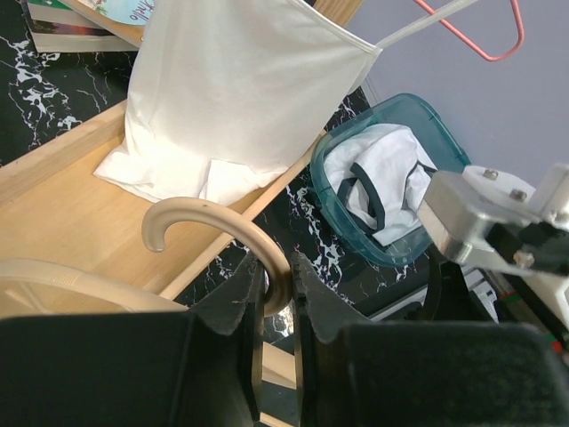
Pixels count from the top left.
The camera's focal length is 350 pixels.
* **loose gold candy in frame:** No
* **teal basket pixel:** (444, 137)
* **Euclidean point (8, 220)–point (52, 100):** 180 millimetres
